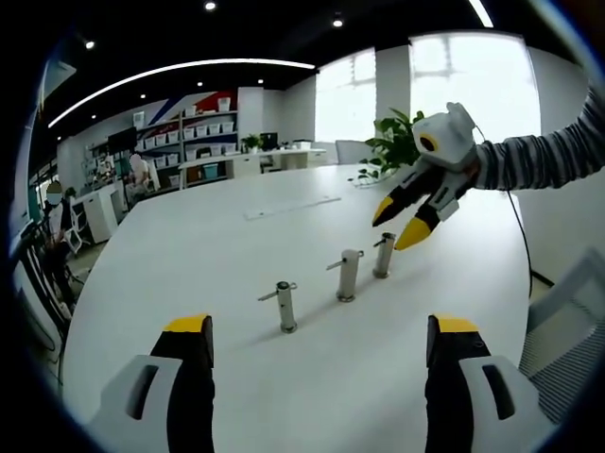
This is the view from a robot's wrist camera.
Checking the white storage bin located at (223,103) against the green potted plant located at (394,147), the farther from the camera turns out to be the white storage bin.
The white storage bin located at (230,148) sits 439.7 centimeters from the camera.
